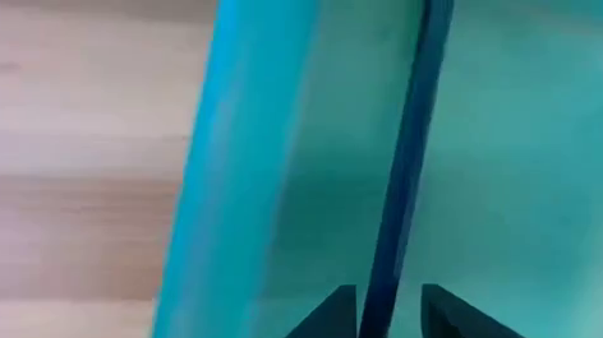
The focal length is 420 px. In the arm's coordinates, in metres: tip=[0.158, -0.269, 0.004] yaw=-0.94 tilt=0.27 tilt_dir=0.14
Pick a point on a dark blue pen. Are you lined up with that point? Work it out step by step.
Dark blue pen: at (400, 191)
Spot straight below the gripper: (394, 300)
Offset right in the picture ≈ 0.002 m
Offset up in the picture ≈ 0.028 m
Picture right, in the arm's axes = (cos(yaw), sin(yaw)) = (cos(-0.94), sin(-0.94)) = (0.590, -0.808)
Picture up, in the arm's axes = (-sin(yaw), cos(yaw)) = (0.808, 0.590)
Move = offset right × picture right + offset up × picture up = 0.002 × (0.590, -0.808) + 0.028 × (0.808, 0.590) = (0.024, 0.015) m
Goal = tip + move = (0.158, -0.269) + (0.024, 0.015) = (0.182, -0.254) m
Length of the move = √(0.024² + 0.015²) = 0.028 m
Lined up (within 0.02 m)? 0.028 ≥ 0.02, so no
